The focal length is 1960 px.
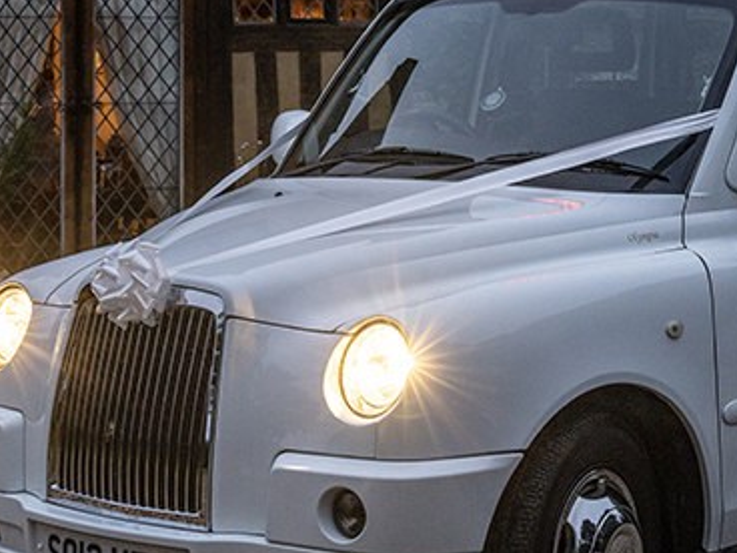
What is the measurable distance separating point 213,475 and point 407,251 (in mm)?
719

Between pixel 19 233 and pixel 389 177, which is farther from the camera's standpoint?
pixel 19 233

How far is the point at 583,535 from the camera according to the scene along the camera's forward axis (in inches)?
186

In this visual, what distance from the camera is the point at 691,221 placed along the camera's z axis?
5168 mm

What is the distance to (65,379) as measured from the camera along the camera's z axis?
197 inches

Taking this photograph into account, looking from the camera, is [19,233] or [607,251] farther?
[19,233]

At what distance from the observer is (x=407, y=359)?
448cm

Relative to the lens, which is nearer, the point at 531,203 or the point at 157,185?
the point at 531,203

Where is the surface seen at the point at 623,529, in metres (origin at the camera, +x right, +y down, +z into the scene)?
(0.63, 0.63, 4.83)

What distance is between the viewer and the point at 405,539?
4.43 m

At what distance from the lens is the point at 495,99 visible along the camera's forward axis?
5.68 meters

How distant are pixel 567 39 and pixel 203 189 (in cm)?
795

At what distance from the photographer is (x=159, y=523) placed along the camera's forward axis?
4.73 meters

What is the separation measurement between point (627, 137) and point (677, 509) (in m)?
1.04

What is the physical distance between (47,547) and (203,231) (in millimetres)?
944

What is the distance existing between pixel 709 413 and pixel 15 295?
73.6 inches

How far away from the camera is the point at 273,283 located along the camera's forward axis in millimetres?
4698

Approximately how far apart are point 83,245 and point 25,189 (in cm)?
55

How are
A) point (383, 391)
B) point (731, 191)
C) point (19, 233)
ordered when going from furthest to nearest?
point (19, 233) → point (731, 191) → point (383, 391)

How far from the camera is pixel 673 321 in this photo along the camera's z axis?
4.94 m

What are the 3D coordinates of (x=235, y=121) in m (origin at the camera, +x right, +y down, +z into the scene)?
(-0.92, -1.07, 13.61)

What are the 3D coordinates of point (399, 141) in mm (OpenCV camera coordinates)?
(93, -401, 5806)

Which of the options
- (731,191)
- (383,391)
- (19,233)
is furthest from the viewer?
(19,233)
